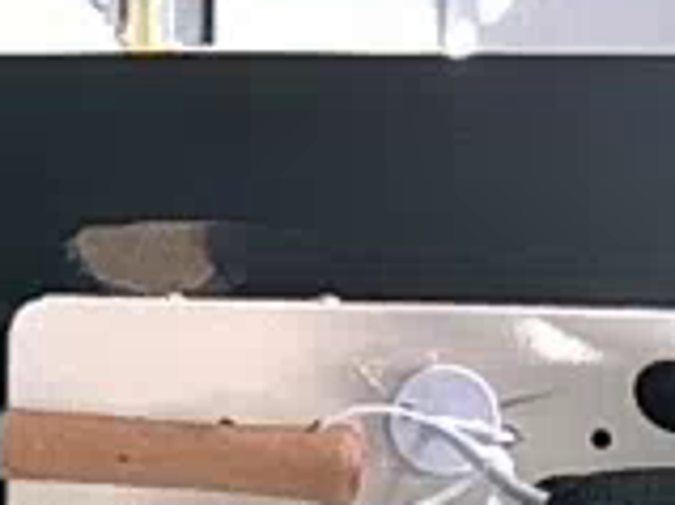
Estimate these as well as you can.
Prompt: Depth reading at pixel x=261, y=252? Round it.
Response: 33 cm from the camera.

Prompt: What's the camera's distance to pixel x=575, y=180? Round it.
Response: About 34 cm.

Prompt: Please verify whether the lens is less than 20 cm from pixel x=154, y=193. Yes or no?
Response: no

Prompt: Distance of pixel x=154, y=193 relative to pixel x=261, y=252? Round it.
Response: Roughly 4 cm in a straight line.

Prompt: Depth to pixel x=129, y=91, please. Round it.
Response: Approximately 34 cm.

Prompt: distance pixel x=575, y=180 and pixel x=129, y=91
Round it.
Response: About 16 cm.

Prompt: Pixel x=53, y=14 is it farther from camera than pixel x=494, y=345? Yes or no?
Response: yes

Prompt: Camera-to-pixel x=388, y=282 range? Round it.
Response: Around 33 cm.

